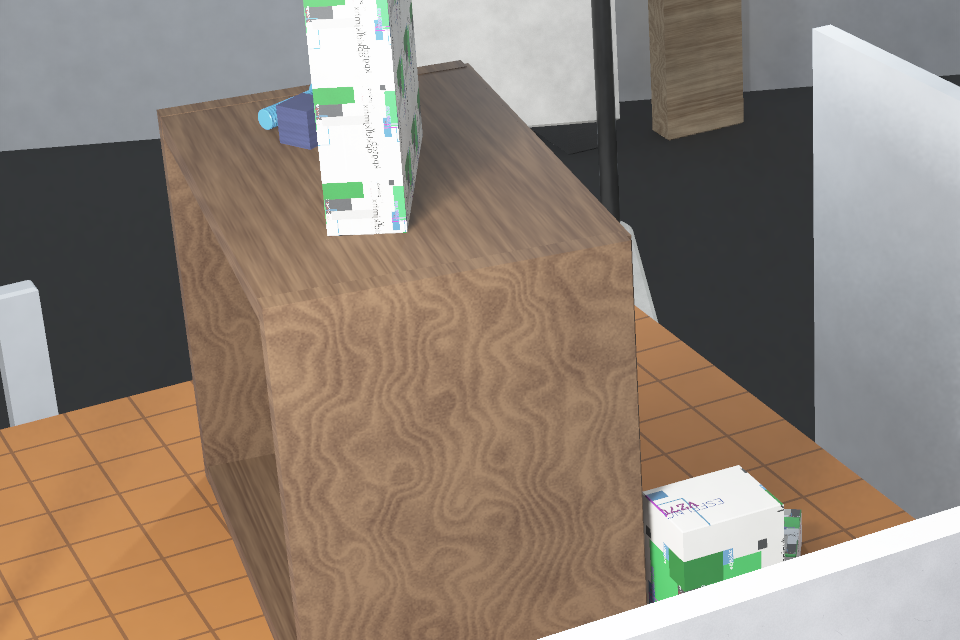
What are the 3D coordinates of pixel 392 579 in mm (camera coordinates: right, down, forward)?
(-57, 169, 1527)

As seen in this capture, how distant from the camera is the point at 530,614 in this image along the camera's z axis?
157.0cm

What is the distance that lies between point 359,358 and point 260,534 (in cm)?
35.2

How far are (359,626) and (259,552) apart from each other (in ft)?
0.74

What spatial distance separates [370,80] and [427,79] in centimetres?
31.0

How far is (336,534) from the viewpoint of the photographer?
59.10 inches

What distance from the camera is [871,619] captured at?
1116mm

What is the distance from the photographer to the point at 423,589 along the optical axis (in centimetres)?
153.7

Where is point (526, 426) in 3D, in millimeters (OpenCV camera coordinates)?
(30, 69, 1510)

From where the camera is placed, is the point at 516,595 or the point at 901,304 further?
the point at 901,304

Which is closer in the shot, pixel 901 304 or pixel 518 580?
pixel 518 580

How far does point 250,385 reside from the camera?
1.85 m

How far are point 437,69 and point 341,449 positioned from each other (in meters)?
0.42

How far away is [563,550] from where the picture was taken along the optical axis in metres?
1.56

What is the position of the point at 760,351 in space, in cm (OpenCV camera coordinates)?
(48.9, 5.5, 408.9)

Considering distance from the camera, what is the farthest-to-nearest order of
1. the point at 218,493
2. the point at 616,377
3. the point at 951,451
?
the point at 951,451, the point at 218,493, the point at 616,377

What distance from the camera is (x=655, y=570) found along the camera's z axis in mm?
1591

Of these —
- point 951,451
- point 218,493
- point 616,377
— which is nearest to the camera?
point 616,377

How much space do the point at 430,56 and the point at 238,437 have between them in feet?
5.16

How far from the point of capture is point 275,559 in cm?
173.2

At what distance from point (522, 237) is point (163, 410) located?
597mm

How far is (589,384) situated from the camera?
1512 mm

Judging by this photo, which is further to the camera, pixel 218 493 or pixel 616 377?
pixel 218 493
